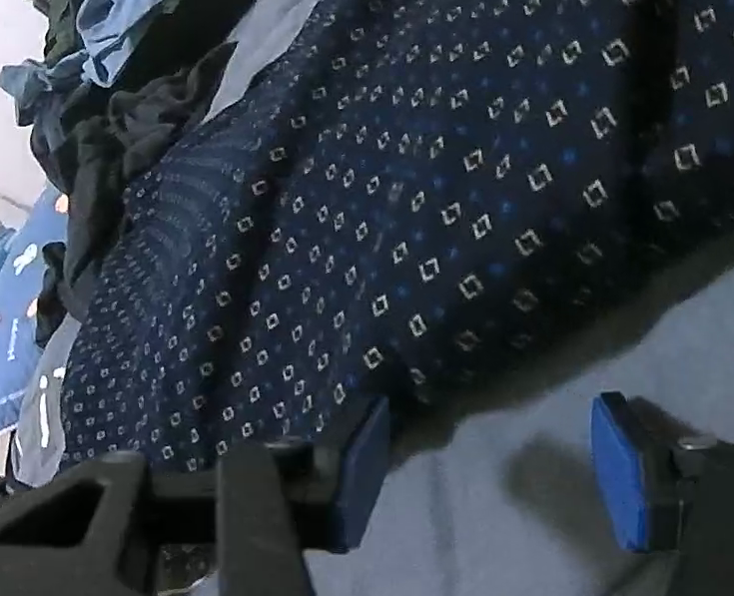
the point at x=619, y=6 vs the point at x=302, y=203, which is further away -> the point at x=302, y=203
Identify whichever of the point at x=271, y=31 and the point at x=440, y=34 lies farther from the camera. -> the point at x=271, y=31
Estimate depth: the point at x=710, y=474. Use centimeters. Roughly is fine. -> 9 centimetres
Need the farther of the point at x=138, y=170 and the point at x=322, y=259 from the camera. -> the point at x=138, y=170
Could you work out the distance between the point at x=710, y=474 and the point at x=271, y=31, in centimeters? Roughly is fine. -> 53 centimetres
